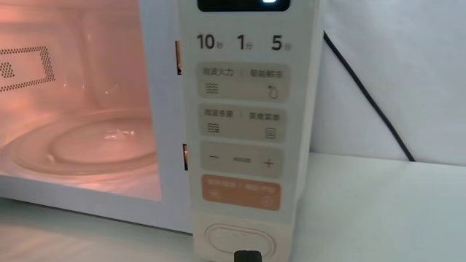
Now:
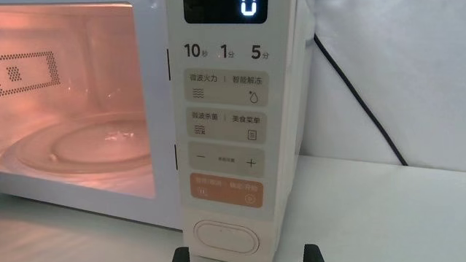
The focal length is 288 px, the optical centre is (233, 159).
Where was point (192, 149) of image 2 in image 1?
[205, 149]
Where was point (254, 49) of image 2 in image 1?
[274, 40]
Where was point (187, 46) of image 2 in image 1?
[200, 37]
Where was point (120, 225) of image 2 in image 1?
[124, 229]
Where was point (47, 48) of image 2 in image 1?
[41, 43]
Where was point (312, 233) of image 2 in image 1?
[322, 235]
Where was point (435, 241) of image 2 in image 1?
[452, 239]
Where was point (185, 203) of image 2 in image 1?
[196, 206]
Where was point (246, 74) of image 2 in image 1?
[266, 67]
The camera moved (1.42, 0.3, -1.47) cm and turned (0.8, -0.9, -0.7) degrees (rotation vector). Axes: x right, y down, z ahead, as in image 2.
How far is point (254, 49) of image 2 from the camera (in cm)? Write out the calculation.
Same point in image 1: (274, 40)
Lens distortion: small
Corrected for the turn = (274, 40) rotated by (-0.8, 0.9, 0.7) degrees = (280, 45)
Parallax in x = 280 - 254 = 26 px
Pixels from centre = 280 - 233 = 47 px
Depth = (focal length * move right - pixels from centre * move ahead) / parallax = (288 * 1.42 - 47 * (-1.47)) / 26 = (408.96 - (-69.09)) / 26 = 478.05 / 26 = 18.4 cm
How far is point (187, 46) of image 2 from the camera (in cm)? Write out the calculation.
Same point in image 1: (200, 37)
Lens distortion: small
Corrected for the turn = (200, 37) rotated by (-0.8, 0.9, 0.7) degrees = (206, 42)
Parallax in x = 206 - 187 = 19 px
Pixels from centre = 206 - 233 = -27 px
Depth = (focal length * move right - pixels from centre * move ahead) / parallax = (288 * 1.42 - (-27) * (-1.47)) / 19 = (408.96 - 39.69) / 19 = 369.27 / 19 = 19.4 cm
